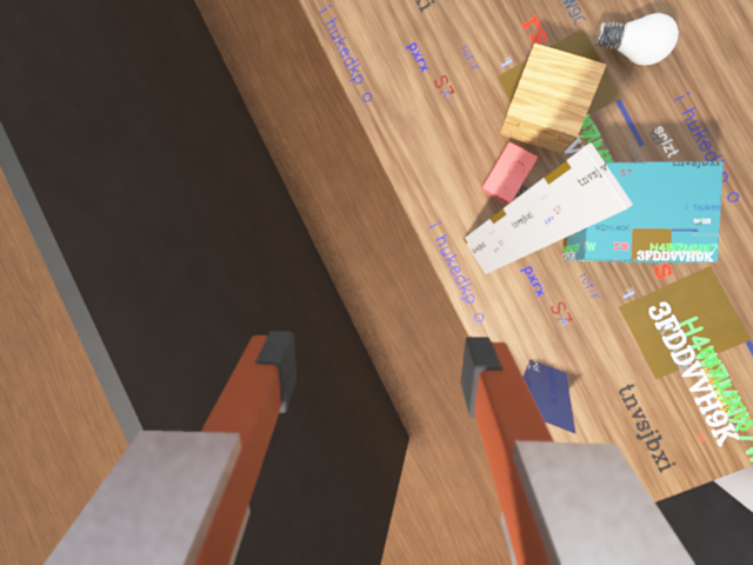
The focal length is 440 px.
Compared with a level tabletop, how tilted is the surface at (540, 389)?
66 degrees
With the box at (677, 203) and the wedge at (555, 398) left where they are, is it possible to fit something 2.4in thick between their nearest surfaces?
yes
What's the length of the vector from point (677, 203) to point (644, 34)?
7.6in
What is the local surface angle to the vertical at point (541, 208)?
21 degrees
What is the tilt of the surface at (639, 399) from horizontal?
0 degrees
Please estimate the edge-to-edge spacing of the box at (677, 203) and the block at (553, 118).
1.3in
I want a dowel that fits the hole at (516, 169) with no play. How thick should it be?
0.8in
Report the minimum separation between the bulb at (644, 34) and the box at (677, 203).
4.9in
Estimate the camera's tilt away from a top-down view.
9 degrees
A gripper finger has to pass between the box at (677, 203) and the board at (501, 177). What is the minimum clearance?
1.7in
